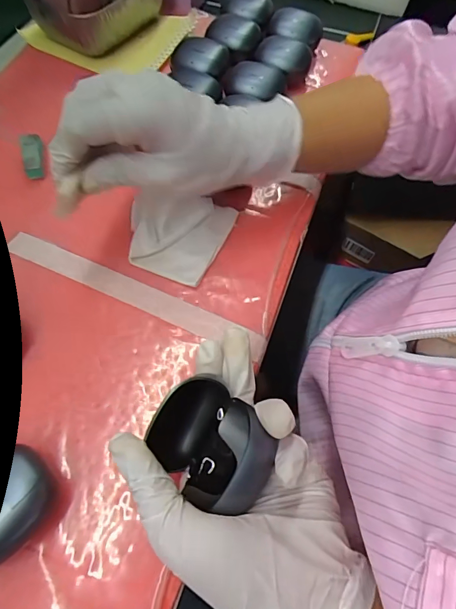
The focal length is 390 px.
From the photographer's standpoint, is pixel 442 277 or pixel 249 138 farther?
pixel 249 138

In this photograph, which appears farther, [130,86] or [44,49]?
[44,49]

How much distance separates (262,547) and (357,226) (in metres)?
0.505

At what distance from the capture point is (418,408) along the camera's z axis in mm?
168

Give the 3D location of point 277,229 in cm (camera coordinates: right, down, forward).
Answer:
(4.1, -6.2, 32.3)

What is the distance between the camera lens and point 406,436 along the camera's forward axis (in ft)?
0.531

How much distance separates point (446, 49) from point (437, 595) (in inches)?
12.17

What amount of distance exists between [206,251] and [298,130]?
106mm

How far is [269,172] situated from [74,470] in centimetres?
22.4

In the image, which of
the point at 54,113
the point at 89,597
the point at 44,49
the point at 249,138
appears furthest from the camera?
the point at 44,49

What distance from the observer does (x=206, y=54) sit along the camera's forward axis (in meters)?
0.375

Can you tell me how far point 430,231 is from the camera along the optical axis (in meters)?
0.570

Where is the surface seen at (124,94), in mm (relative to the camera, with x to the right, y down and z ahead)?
(-55, -112, 208)

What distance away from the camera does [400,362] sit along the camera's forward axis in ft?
0.594

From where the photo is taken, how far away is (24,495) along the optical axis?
200 mm

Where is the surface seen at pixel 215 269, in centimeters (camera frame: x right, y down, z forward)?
(-0.9, -2.7, 29.7)

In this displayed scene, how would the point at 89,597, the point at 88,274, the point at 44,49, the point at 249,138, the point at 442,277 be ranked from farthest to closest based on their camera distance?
1. the point at 44,49
2. the point at 88,274
3. the point at 249,138
4. the point at 89,597
5. the point at 442,277

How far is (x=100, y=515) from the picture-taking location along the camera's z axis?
0.722 ft

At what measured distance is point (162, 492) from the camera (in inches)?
7.23

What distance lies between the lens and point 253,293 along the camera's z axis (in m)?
0.291

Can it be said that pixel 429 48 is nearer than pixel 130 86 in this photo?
No

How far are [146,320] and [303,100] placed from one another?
185 millimetres

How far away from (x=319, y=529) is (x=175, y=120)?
220 millimetres
